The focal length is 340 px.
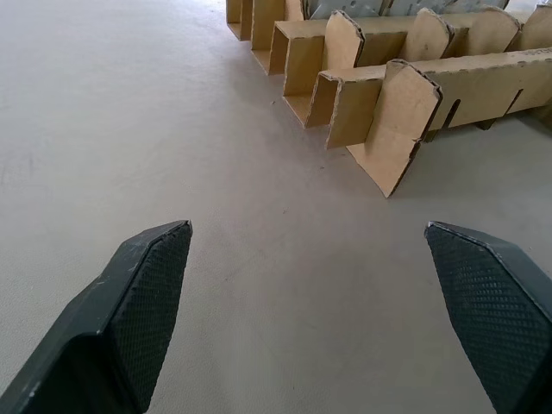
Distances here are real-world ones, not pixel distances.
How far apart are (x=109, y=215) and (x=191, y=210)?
0.095 ft

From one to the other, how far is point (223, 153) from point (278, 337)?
0.08 metres

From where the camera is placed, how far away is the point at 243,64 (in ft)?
0.68

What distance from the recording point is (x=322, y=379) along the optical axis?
95mm

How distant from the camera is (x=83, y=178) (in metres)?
0.13

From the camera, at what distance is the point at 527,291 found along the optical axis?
6.2 centimetres

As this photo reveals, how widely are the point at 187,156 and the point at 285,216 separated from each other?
0.05 metres

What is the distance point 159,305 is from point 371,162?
11.0 cm

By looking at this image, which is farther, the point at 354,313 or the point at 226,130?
the point at 226,130

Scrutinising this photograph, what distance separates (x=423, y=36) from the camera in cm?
16.0

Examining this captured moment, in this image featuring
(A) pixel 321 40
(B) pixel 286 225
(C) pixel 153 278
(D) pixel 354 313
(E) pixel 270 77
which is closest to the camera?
(C) pixel 153 278

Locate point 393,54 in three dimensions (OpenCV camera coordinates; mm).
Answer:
(61, -82, 178)

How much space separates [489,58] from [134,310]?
0.18 meters

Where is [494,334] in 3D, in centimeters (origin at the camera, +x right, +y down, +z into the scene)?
(4.4, 2.6, 6.9)

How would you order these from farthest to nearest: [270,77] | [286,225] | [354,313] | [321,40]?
[270,77] > [321,40] > [286,225] > [354,313]

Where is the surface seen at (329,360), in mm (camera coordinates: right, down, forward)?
(15, 43, 98)

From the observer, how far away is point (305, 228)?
129 millimetres

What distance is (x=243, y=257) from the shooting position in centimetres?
11.9

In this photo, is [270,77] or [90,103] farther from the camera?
[270,77]

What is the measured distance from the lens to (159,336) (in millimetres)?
74

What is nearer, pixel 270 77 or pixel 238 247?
pixel 238 247

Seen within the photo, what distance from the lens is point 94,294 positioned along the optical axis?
6.2 centimetres

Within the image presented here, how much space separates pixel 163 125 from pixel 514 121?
198 mm
